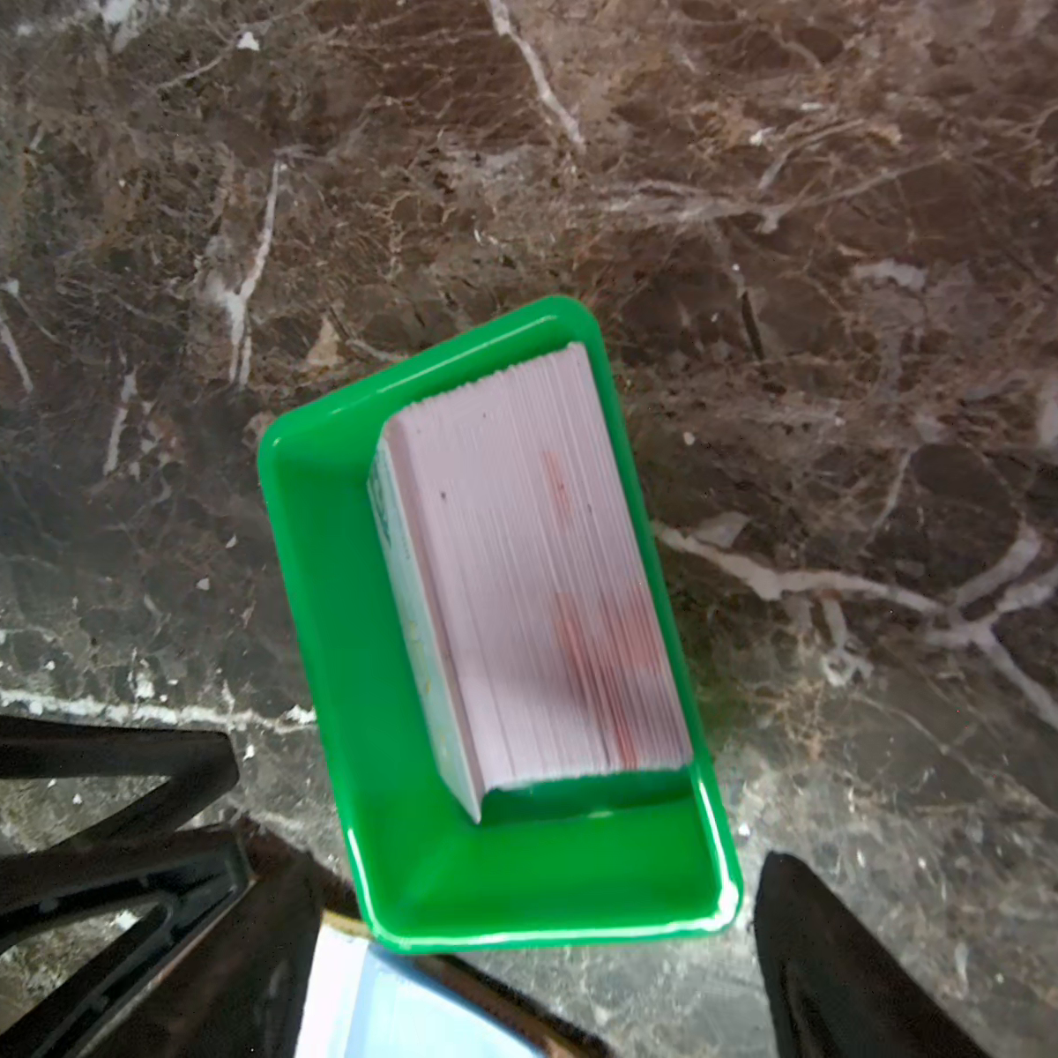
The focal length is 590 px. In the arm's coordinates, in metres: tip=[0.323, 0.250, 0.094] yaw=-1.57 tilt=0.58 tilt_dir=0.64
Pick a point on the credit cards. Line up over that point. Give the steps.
Credit cards: pixel (535, 567)
Where the gripper would land: (628, 737)
Gap right in the picture ≈ -0.011 m
Gap up in the picture ≈ 0.047 m
Picture right, in the arm's axes = (cos(yaw), sin(yaw)) = (cos(-1.57), sin(-1.57)) = (0.001, -1.000)
Picture up, in the arm's axes = (-sin(yaw), cos(yaw)) = (1.000, 0.001)
Move = gap right · picture right + gap up · picture up = -0.011 · (0.001, -1.000) + 0.047 · (1.000, 0.001) = (0.047, 0.011) m
Goal = tip + move = (0.323, 0.250) + (0.047, 0.011) = (0.370, 0.261) m
Length of the move = √(0.047² + 0.011²) = 0.048 m
Lined up to begin with (within 0.02 m)? 0.048 ≥ 0.02, so no
